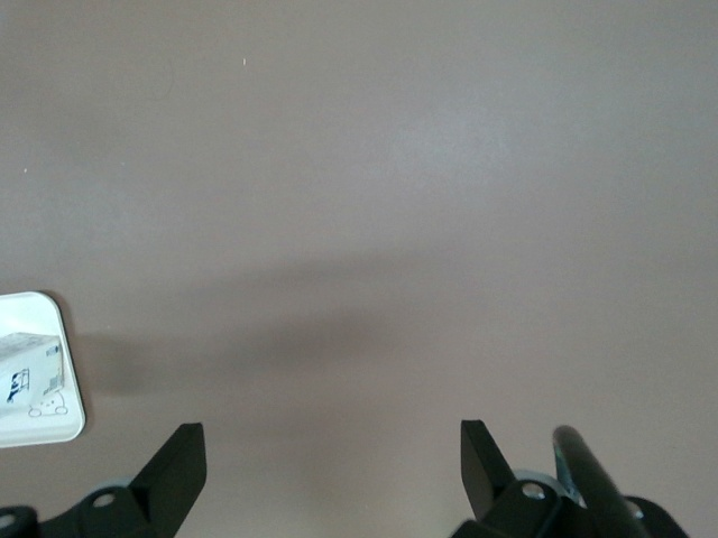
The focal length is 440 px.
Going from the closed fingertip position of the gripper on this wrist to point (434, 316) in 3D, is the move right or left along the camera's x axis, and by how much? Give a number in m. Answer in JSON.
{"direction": "right", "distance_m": 0.106}

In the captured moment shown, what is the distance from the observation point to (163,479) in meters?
0.117

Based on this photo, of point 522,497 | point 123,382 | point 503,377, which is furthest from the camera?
point 123,382

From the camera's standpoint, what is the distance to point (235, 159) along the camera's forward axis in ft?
1.803

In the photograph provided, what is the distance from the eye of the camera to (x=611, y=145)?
0.514 m

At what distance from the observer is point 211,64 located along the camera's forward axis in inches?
20.96

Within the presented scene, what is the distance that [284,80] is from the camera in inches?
20.83

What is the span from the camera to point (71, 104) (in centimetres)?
55.3

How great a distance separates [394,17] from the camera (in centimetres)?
50.8

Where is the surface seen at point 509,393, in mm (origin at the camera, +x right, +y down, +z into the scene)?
(197, 164, 575)

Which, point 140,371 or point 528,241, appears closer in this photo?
point 528,241

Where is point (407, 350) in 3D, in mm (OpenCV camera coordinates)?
(61, 105, 574)

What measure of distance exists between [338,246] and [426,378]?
0.695ft

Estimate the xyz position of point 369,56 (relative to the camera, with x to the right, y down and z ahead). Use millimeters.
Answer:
(10, -257, 518)

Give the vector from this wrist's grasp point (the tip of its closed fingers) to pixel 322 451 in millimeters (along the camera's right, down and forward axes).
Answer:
(-44, 194, 444)

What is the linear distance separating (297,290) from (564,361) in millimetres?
360

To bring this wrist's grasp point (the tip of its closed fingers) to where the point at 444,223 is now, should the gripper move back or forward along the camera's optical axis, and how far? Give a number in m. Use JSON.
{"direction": "forward", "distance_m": 0.380}

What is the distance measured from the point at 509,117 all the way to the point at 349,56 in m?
0.206

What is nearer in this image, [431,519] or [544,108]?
[544,108]

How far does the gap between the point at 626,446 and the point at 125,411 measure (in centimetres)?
69.8

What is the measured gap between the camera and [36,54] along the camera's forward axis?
545 millimetres

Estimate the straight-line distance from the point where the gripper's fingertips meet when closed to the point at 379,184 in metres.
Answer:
0.415

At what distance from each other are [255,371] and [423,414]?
9.32 inches

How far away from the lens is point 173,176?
0.559m

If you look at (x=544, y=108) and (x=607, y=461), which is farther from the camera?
(x=607, y=461)

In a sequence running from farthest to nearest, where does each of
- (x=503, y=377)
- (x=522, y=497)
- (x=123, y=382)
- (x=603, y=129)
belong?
(x=123, y=382)
(x=503, y=377)
(x=603, y=129)
(x=522, y=497)

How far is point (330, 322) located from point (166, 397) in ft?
0.860
